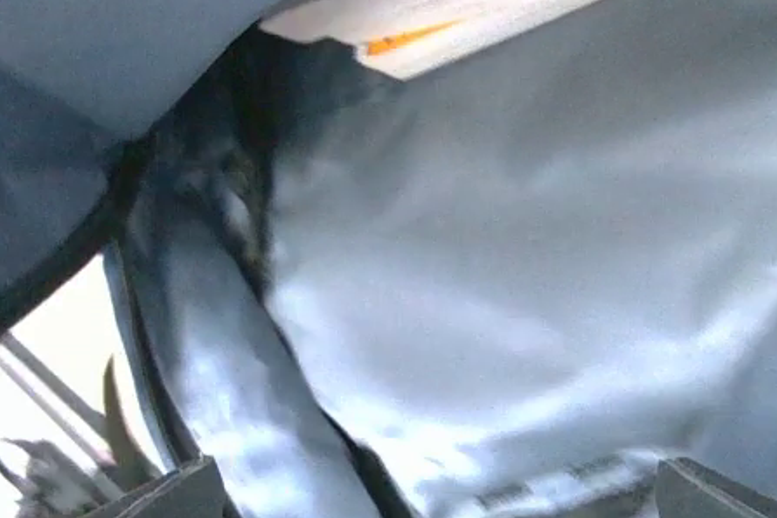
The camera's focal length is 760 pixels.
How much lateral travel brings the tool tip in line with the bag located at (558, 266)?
1.5 in right
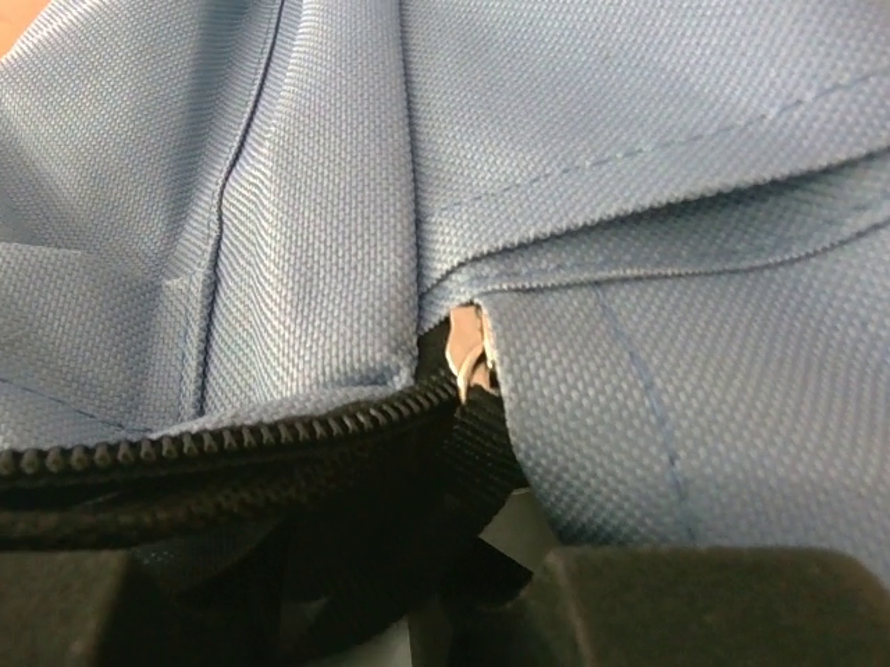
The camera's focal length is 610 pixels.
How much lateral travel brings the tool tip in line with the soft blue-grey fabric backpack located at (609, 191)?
1.4 in right
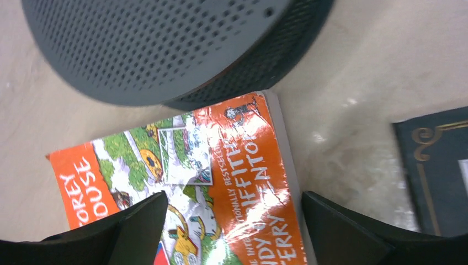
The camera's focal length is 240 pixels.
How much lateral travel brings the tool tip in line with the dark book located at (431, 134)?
4.0 in right
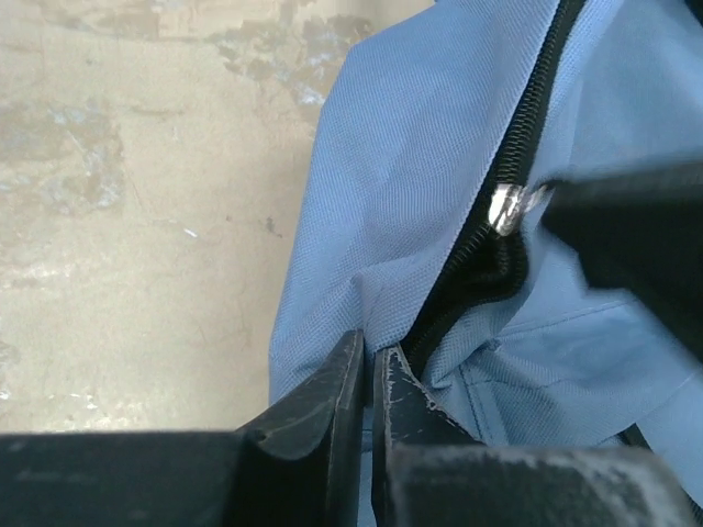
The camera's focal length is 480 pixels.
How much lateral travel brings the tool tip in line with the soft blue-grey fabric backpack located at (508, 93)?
1.5 in right
